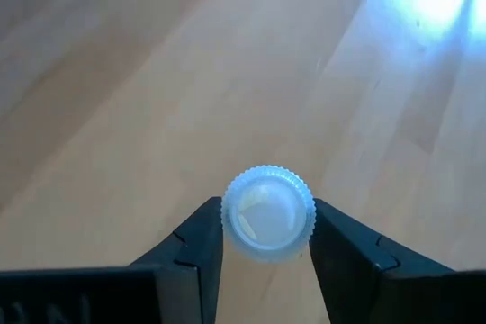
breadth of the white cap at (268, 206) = 0.031 meters
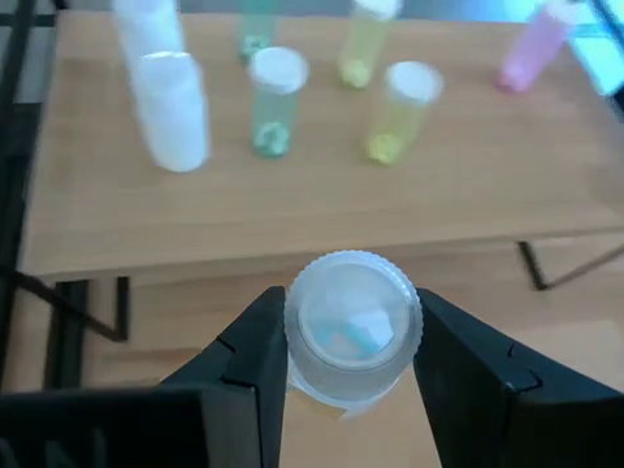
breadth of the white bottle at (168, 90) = 0.035 meters
